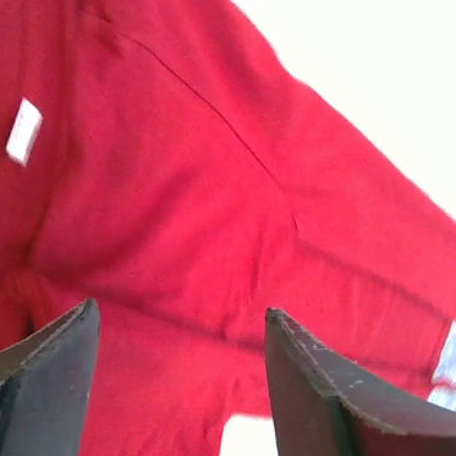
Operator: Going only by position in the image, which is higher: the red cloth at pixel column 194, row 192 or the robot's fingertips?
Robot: the red cloth at pixel column 194, row 192
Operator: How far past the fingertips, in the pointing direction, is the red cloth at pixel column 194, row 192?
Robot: 14.6 centimeters
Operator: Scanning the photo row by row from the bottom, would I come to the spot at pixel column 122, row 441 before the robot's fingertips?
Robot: yes
